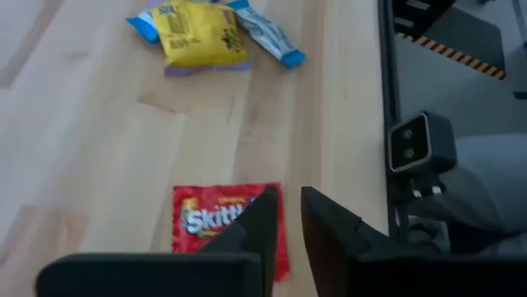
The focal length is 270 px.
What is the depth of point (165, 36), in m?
0.223
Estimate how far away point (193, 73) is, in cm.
24.0
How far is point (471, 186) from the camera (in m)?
0.568
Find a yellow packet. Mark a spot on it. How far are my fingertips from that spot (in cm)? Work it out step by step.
Where the fingertips would meet: at (290, 197), depth ≈ 11.0 cm
Yellow packet: at (194, 24), depth ≈ 22.6 cm
Forward = object depth − fingertip depth = 22.6 − 11.0 = 11.6 cm
Right of the fingertips ≈ -7.1 cm
Down from the fingertips ≈ -12.7 cm
Total distance = √(forward² + right² + down²) = √(11.6² + (-7.1)² + (-12.7)²) = 18.6 cm
